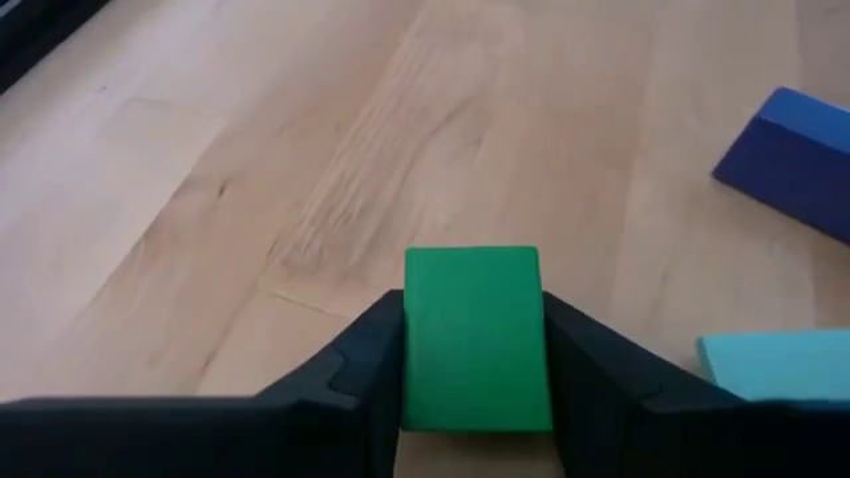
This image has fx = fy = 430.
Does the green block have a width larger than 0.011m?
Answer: Yes.
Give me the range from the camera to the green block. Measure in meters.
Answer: About 0.085m.
